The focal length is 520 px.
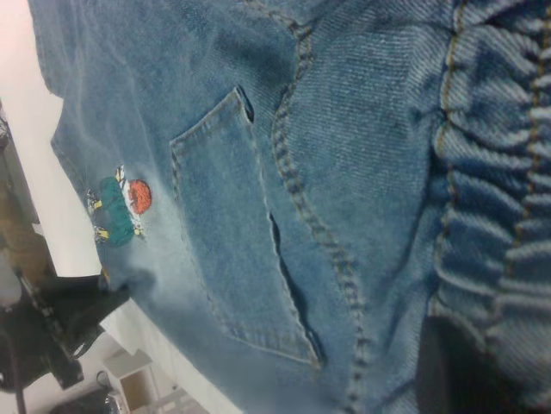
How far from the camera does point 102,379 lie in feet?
11.244

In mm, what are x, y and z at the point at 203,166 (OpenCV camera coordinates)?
(-34, -22, 261)

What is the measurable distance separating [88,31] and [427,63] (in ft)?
0.900

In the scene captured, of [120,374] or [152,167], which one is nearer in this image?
[152,167]

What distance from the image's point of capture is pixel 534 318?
11.1 centimetres

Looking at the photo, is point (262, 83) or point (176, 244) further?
point (176, 244)

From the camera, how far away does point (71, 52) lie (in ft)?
1.249

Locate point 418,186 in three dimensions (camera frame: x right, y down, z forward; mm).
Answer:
(38, -6, 134)

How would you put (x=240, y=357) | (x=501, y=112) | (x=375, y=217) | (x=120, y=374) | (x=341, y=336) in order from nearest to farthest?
(x=501, y=112)
(x=375, y=217)
(x=341, y=336)
(x=240, y=357)
(x=120, y=374)

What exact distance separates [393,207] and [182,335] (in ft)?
0.919

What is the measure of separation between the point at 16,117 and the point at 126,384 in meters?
2.662

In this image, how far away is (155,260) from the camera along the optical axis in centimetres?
39.3

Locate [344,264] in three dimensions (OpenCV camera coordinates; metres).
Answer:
(0.024, 0.017, 0.169)

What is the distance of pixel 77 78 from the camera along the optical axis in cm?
39.4

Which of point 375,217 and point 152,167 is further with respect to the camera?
point 152,167

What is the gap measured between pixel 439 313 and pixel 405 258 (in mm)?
17

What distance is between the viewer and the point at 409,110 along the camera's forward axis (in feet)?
0.418

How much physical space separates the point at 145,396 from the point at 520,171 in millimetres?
3309

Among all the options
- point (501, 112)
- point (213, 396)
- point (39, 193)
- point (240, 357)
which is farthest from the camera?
point (39, 193)

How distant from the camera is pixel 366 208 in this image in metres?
0.149

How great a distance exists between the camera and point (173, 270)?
363 mm

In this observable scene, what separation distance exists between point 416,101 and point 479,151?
0.062ft

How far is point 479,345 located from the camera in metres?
0.125
